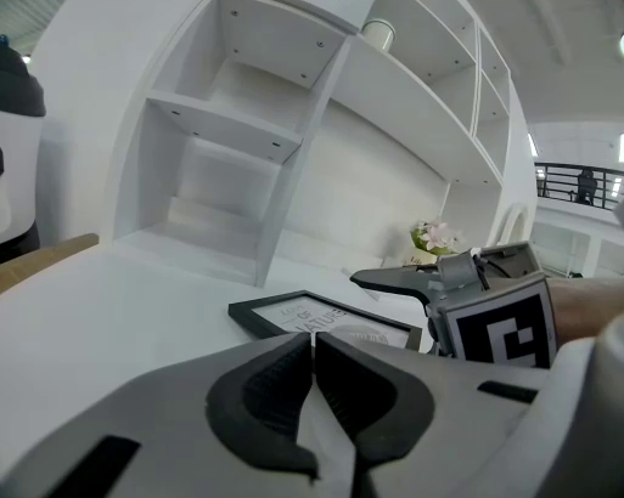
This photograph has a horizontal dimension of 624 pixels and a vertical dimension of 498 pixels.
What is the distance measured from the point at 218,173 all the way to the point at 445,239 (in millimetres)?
685

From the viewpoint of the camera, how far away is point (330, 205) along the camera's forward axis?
568mm

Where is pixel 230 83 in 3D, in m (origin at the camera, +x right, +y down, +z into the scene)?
(-0.222, -0.453, 0.370)

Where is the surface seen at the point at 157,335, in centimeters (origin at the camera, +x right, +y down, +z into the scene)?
(-14.5, 8.3, 13.3)

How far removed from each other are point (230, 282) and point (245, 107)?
46.0 centimetres

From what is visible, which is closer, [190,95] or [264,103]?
[190,95]

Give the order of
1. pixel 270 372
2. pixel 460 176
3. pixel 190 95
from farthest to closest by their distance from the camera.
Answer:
pixel 460 176 > pixel 190 95 > pixel 270 372

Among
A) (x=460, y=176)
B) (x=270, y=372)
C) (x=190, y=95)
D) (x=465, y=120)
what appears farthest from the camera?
(x=460, y=176)

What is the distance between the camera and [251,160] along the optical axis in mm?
460

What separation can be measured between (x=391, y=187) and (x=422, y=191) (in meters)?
0.171

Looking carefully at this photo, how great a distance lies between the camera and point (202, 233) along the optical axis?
407 mm

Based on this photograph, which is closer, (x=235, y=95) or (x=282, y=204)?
(x=282, y=204)

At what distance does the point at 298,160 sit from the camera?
26.0cm

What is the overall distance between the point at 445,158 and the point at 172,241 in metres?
0.819

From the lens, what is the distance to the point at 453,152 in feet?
1.502

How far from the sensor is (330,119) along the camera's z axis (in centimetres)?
48.9

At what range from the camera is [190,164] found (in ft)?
1.355

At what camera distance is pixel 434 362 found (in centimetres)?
6.3

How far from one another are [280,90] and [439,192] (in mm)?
732

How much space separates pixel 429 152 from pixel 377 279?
0.611 metres

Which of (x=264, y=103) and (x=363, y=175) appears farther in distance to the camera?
(x=363, y=175)

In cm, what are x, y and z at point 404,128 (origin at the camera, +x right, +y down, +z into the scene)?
(28.1, -36.6, 46.1)

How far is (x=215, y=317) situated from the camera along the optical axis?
0.194 m
